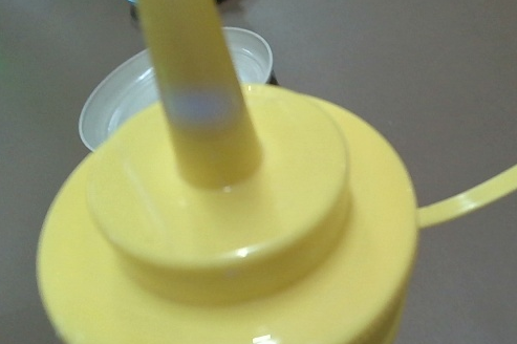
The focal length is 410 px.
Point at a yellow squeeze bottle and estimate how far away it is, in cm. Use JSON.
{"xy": [228, 248], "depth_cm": 6.1}
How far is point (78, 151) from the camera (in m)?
0.408
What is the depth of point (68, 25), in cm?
61.8
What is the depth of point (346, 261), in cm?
7.0
